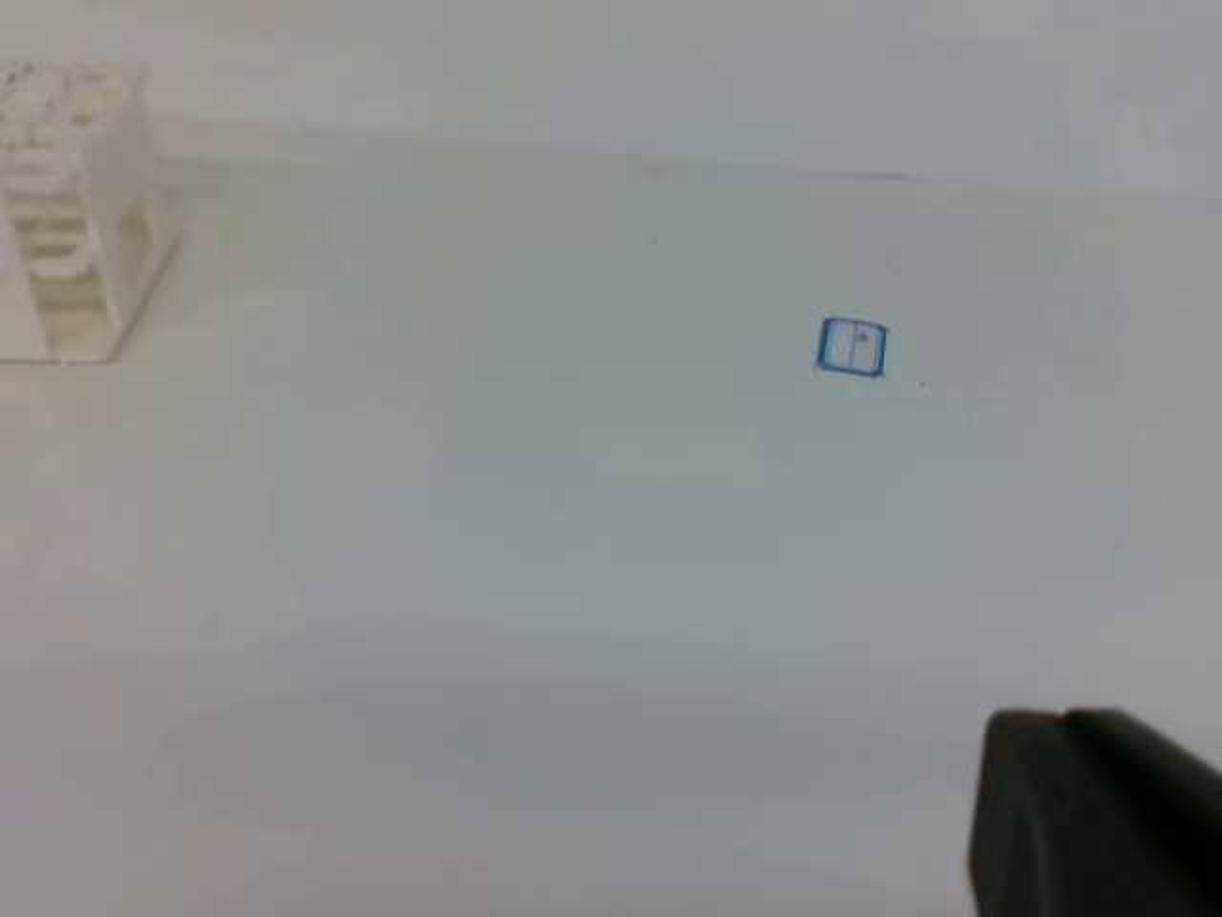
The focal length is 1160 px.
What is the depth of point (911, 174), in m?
0.485
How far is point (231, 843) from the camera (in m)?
0.232
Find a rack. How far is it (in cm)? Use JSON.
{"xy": [67, 213], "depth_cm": 32.7}
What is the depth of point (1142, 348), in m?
0.404
